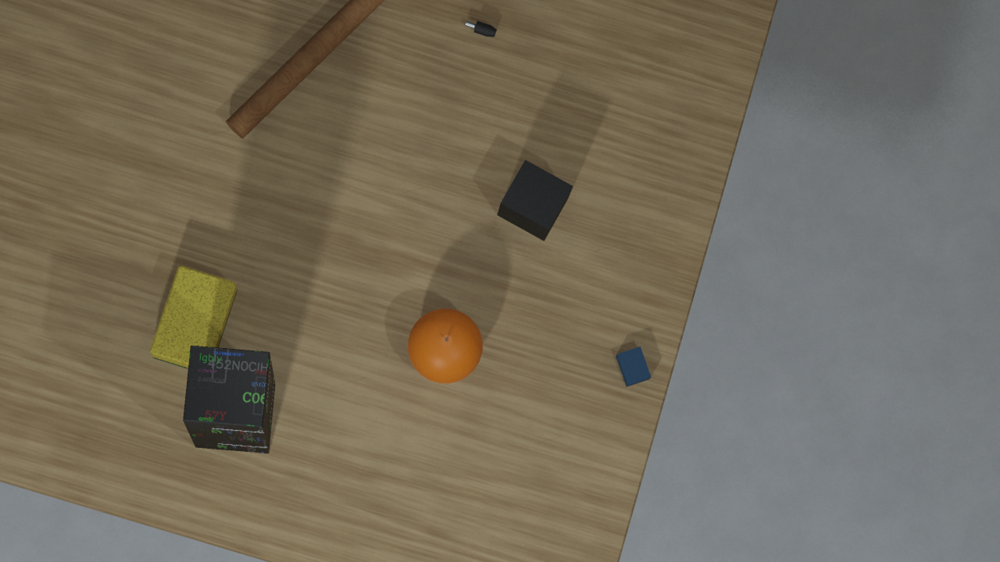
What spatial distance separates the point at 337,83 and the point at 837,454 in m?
0.997

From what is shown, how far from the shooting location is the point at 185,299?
243.2cm

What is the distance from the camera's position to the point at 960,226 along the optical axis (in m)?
3.262

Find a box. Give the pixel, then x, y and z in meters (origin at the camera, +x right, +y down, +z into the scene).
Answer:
(230,399), at (-0.243, 0.106, 2.248)

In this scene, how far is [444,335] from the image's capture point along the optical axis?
240.6 centimetres

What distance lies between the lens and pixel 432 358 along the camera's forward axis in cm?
240.6

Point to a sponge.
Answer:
[192,315]

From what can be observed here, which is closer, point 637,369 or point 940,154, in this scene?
point 637,369

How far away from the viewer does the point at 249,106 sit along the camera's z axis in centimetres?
248.0

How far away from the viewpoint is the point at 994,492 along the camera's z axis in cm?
319.8

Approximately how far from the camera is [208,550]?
3122mm

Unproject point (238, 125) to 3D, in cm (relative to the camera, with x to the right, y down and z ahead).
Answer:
(-25.9, -15.4, 247.5)

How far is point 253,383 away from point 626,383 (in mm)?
410

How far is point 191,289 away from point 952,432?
1.190 meters

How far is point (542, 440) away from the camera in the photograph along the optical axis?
2461 mm

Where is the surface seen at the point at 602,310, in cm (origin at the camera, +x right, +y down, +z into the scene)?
(10.2, 2.9, 248.9)

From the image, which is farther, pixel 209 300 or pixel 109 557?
pixel 109 557

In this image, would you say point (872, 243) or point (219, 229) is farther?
point (872, 243)

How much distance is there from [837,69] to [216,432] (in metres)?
1.280
